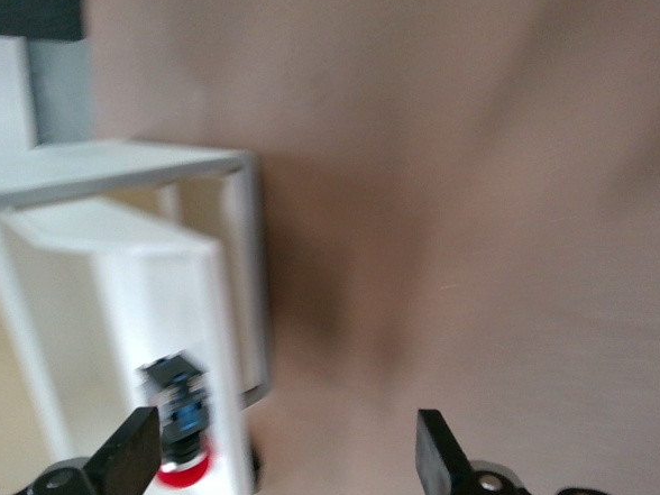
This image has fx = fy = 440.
How far should I advance the hand so its fingertips are level with the button at (177, 415), in m? Roughly is fine. Return JSON.
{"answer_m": 0.09}

Gripper pointing at the button at (177, 415) with under 0.042 m of offset from its axis? Return JSON.
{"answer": false}

